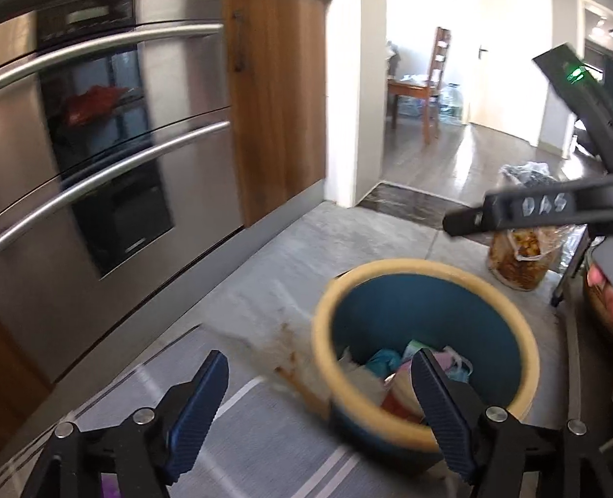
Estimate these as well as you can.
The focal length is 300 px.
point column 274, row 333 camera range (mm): 632
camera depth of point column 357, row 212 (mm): 1069
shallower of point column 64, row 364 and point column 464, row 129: point column 64, row 364
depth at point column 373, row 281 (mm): 378
